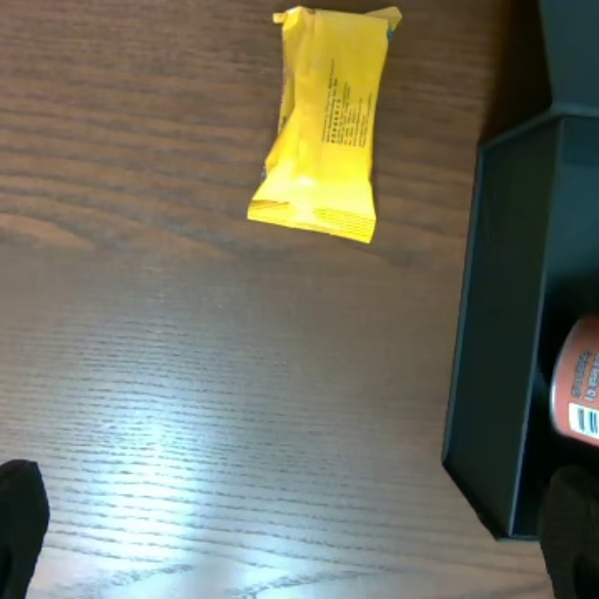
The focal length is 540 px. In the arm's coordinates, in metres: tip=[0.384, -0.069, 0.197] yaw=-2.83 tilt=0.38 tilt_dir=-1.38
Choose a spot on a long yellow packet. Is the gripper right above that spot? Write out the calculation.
Long yellow packet: pixel (313, 193)
Going straight down, the gripper lands at: (271, 331)
Error right in the picture: about 0.020 m
Error up in the picture: about 0.073 m
Picture right, in the arm's axes = (cos(yaw), sin(yaw)) = (cos(-2.83), sin(-2.83)) = (-0.952, -0.307)
Picture up, in the arm's axes = (-sin(yaw), cos(yaw)) = (0.307, -0.952)
Move = error right * picture right + error up * picture up = 0.020 * (-0.952, -0.307) + 0.073 * (0.307, -0.952) = (0.003, -0.076) m
New position = tip + move = (0.384, -0.069) + (0.003, -0.076) = (0.387, -0.145) m
Length of the move = sqrt(0.003^2 + (-0.076)^2) = 0.076 m
Lined up (within 0.02 m)? 0.076 >= 0.02, so no
